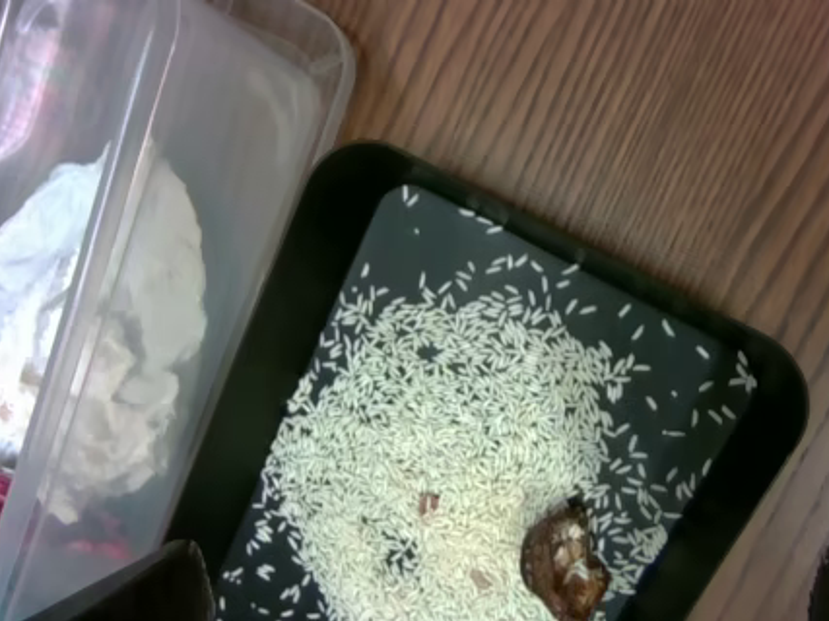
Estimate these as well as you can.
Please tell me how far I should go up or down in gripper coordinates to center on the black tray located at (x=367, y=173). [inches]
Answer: up by 1.2 inches
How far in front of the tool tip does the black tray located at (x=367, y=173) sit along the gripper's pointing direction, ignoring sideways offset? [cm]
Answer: 17.5 centimeters
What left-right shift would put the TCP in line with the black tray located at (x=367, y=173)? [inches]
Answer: left by 2.1 inches
